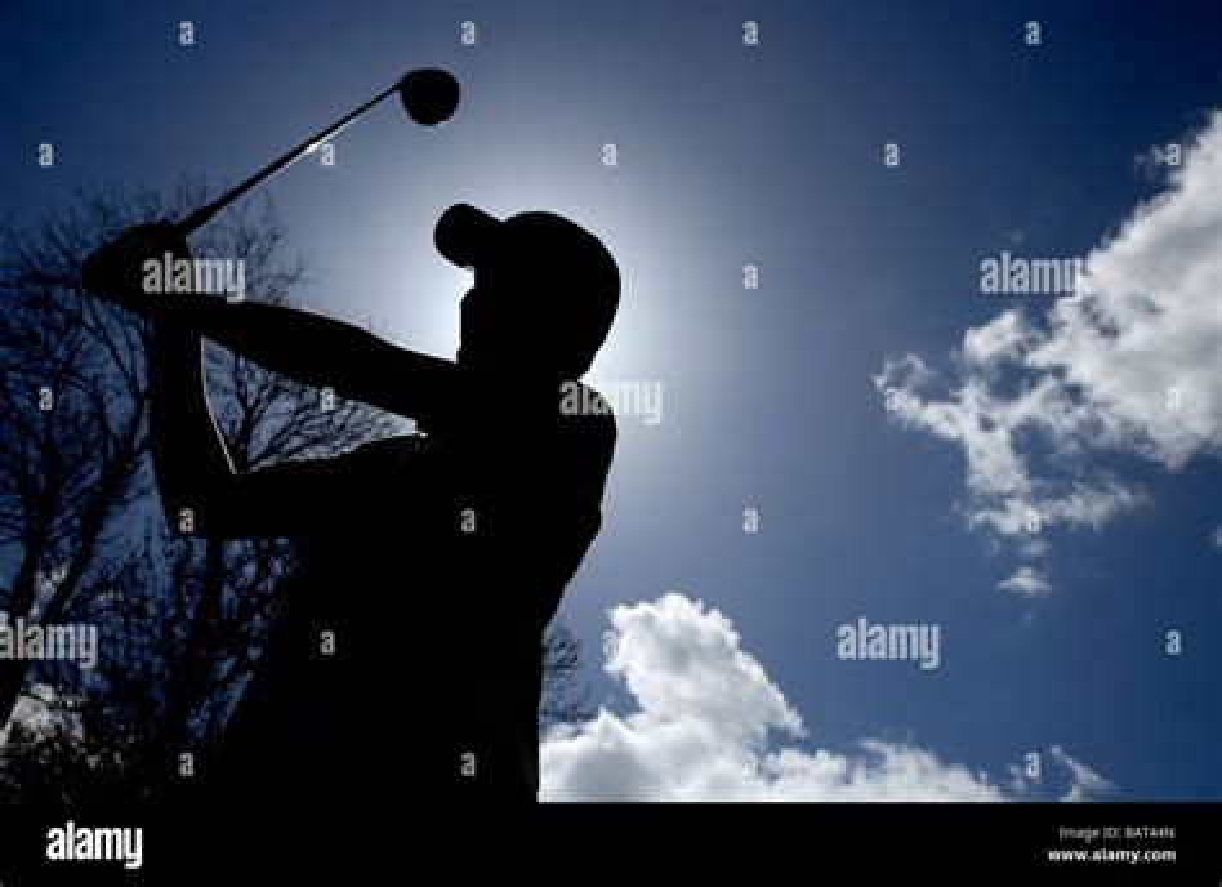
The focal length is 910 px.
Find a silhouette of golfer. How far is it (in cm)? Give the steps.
Location: (398, 514)
Edge pixels: (377, 792), (449, 210)
Apparent size = √((449 − 377)² + (792 − 210)²) = 586 px
True size ≈ 85.0 cm
Distance from the camera = focal length × true size / apparent size = 910 × 85.0 / 586 = 132.0 cm
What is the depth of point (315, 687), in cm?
120.7
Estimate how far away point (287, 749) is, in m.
1.156
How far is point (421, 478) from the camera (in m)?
1.335
